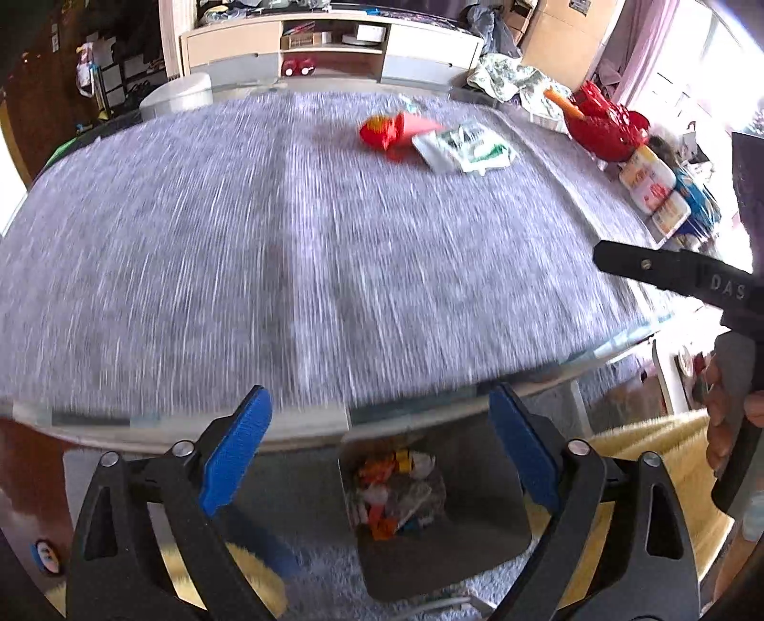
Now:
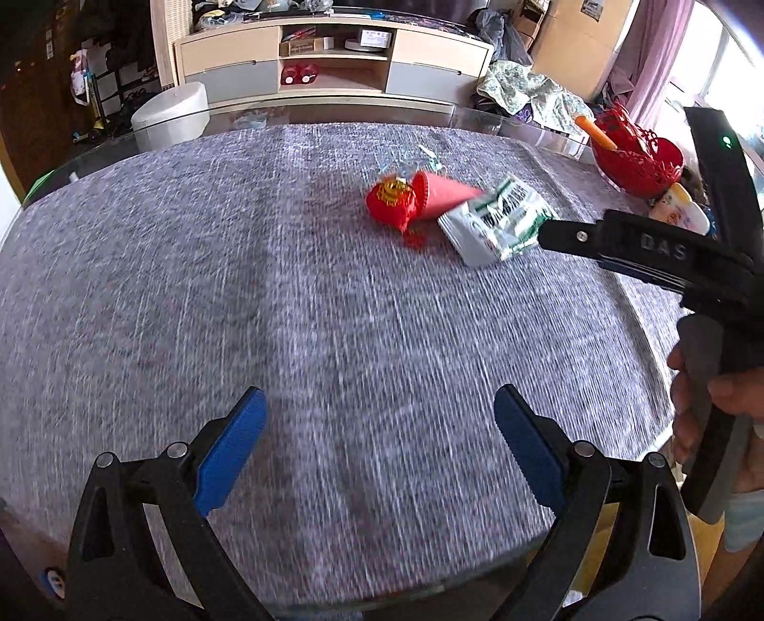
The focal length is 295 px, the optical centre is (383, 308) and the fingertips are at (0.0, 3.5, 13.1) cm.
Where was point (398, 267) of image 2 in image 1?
[382, 171]
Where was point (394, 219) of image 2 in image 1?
[379, 141]
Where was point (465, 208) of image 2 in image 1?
[433, 135]
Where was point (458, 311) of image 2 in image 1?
[428, 198]
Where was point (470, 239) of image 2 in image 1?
[437, 154]
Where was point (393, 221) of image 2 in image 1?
[378, 143]
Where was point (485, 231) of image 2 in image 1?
[449, 150]
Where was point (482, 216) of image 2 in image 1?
[447, 141]
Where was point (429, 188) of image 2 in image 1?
[405, 121]
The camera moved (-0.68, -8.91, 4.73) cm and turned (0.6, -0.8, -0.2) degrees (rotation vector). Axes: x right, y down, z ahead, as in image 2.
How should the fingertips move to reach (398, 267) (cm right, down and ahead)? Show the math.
Same point in image 1: (382, 171)
Lens distortion: too large to triangulate
Depth by eye: about 18.9 cm
Right of the camera = (x - centre x) * depth / focal length = (398 - 383) * 18.9 / 295 = 1.0 cm
Down from the camera = (y - centre y) * depth / focal length = (267 - 308) * 18.9 / 295 = -2.6 cm
Offset = (right, down, depth) - fingertips = (1.0, -2.6, 18.9) - (0.0, 3.5, 13.1) = (1.0, -6.1, 5.8) cm
Would the fingertips close on that exact spot? no
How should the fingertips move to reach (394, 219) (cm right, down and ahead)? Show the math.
Same point in image 1: (379, 141)
Lens distortion: too large to triangulate
Depth by eye: about 18.6 cm
Right of the camera: about 0.7 cm
Down from the camera: about -5.8 cm
Offset = (right, down, depth) - fingertips = (0.7, -5.8, 18.6) - (0.0, 3.5, 13.1) = (0.7, -9.3, 5.5) cm
Would the fingertips close on that exact spot? no
